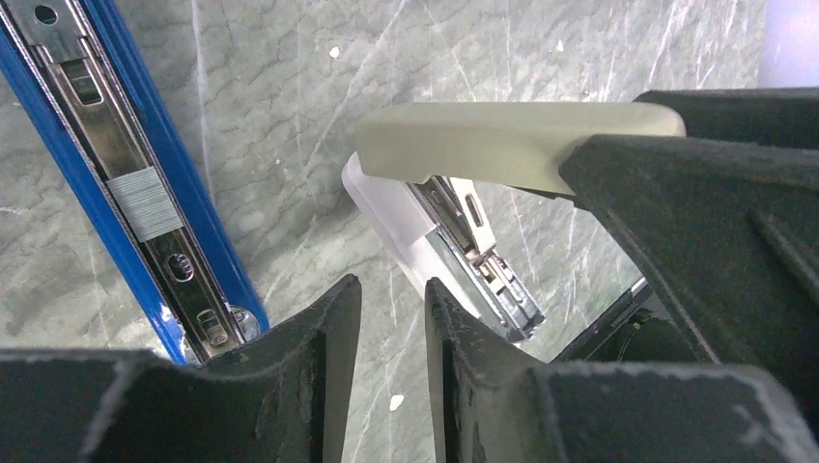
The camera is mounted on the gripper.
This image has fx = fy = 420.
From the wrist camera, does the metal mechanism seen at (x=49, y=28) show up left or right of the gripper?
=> Hmm, left.
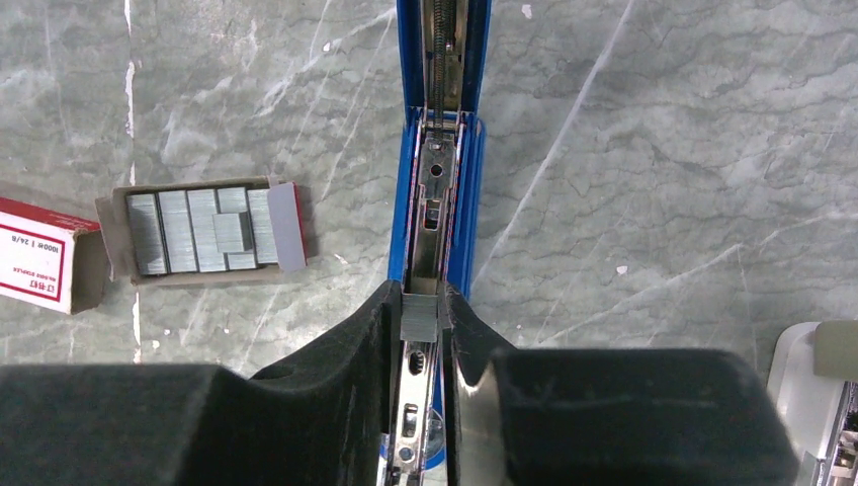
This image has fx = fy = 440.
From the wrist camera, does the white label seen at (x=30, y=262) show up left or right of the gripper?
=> Hmm, left.
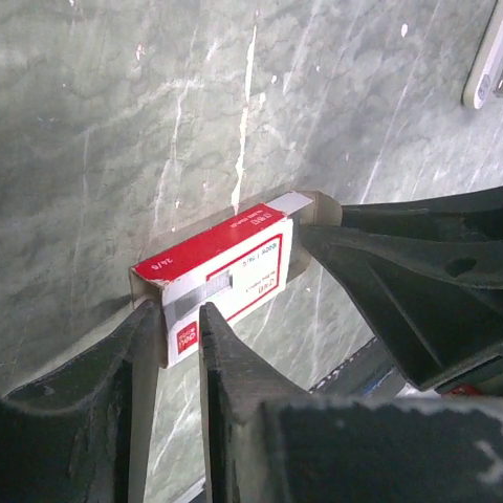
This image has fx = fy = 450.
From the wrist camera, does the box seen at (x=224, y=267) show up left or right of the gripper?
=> Hmm, right.
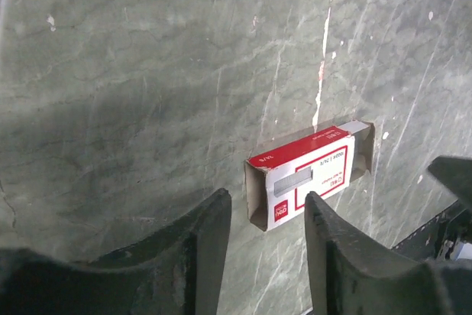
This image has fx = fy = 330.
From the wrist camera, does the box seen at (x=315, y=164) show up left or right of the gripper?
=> Hmm, right.
